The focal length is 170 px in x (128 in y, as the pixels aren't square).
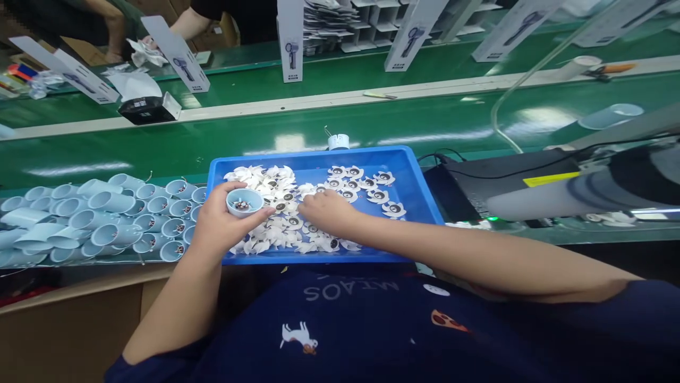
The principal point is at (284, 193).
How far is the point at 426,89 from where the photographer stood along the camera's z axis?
0.550m

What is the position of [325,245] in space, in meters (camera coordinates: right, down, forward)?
(0.079, 0.135, 0.326)

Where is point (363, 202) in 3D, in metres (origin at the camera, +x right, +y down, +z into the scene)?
(0.185, 0.029, 0.393)

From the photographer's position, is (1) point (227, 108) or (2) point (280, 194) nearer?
(2) point (280, 194)

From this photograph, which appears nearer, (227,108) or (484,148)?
(484,148)

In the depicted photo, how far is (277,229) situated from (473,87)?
2.827 feet

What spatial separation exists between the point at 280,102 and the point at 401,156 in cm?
48.1

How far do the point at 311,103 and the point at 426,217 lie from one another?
563mm

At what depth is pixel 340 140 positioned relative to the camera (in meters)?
0.436

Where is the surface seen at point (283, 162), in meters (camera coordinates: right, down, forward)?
(-0.004, -0.100, 0.414)

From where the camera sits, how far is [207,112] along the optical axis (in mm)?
640

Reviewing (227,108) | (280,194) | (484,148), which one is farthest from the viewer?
(227,108)

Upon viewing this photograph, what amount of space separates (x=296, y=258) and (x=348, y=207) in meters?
0.157

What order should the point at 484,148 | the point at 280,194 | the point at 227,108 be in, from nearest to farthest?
the point at 280,194 → the point at 484,148 → the point at 227,108

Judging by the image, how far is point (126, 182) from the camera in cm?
43.3

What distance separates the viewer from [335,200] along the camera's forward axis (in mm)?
276

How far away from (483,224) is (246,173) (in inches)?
22.52

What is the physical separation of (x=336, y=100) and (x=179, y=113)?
0.569 m

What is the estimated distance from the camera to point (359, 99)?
55.9 centimetres

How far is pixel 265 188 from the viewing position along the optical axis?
39.8 cm

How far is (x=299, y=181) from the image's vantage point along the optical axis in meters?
0.444

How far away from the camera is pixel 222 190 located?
22.3 cm
